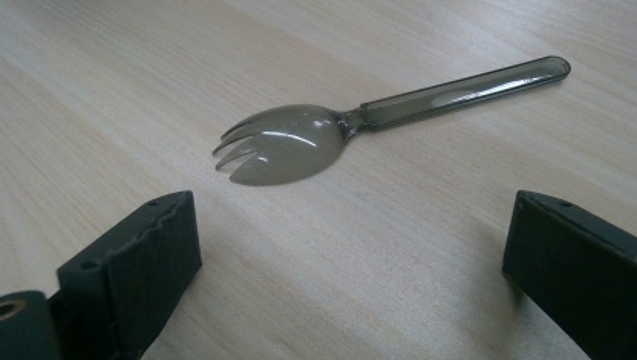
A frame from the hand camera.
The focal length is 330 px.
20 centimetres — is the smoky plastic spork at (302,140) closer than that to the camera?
Yes.
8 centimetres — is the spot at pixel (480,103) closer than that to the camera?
No.
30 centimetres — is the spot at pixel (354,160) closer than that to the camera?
Yes.
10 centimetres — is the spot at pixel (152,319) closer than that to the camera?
Yes.
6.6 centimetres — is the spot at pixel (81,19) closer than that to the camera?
No.
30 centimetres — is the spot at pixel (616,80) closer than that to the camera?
Yes.
